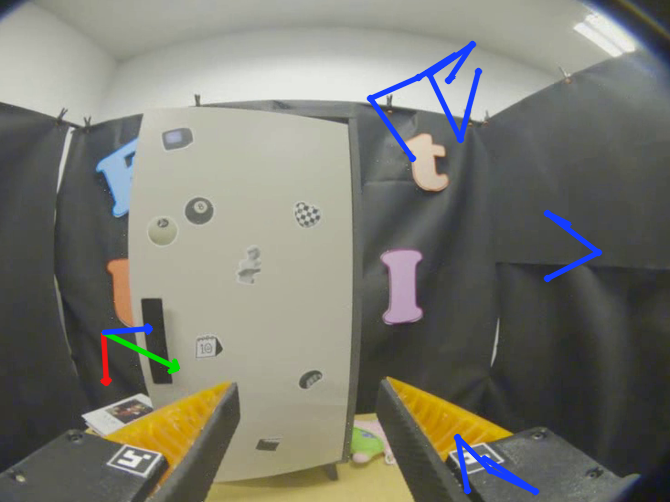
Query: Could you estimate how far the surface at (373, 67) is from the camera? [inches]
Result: 47.6 in
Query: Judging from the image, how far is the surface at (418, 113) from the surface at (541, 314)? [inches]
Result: 42.3 in
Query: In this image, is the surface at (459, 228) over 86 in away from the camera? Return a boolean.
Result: False
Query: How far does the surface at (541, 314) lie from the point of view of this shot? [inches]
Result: 33.7 in
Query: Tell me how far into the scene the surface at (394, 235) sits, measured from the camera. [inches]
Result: 45.0 in
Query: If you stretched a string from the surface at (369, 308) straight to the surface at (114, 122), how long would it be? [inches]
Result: 59.4 in
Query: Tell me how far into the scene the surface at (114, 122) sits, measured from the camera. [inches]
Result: 37.8 in
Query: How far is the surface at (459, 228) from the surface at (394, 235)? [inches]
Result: 11.4 in
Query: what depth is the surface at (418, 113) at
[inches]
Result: 45.7 in
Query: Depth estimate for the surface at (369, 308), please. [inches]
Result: 43.5 in
